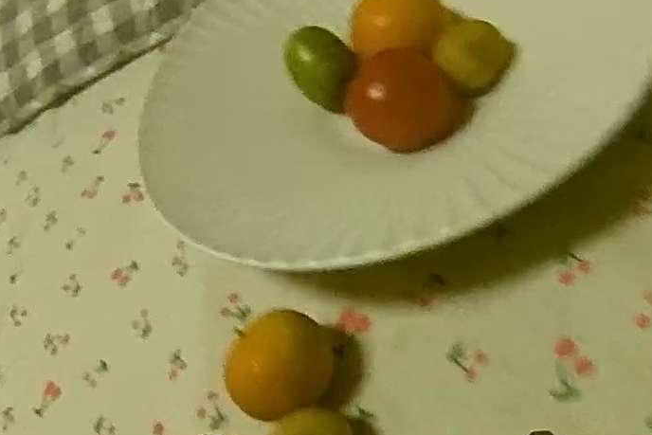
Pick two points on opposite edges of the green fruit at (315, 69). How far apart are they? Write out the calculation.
Actual size: about 2.9 cm
Endpoints: (306, 97), (328, 30)
Size in the image = sqrt((328 - 306)^2 + (97 - 30)^2) = 71 px
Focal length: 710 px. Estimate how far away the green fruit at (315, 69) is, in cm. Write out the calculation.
Distance = focal length * actual size / size in the image = 710 * 2.9 / 71 = 29.0 cm
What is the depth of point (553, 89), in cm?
23.3
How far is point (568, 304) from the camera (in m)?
0.211
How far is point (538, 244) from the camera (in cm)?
22.5
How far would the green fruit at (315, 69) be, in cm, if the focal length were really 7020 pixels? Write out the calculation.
Distance = focal length * actual size / size in the image = 7020 * 2.9 / 71 = 286.7 cm
